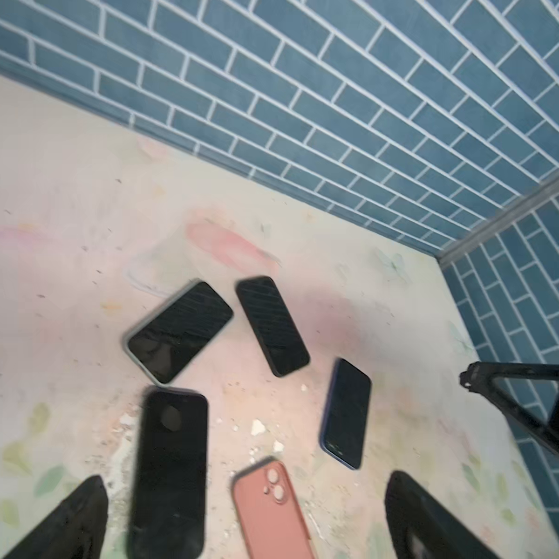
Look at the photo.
**Question:** Should the gripper move right or left so that it ends up closer to the small black phone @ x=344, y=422?
1) left
2) right
**Answer:** 2)

**Question:** which way from the pink phone case @ x=273, y=525 is the gripper in the image, left or right?
1) right
2) left
**Answer:** 2)

**Question:** In which vertical direction within the image would the gripper move away from the pink phone case @ x=273, y=525?
1) down
2) up
**Answer:** 2)

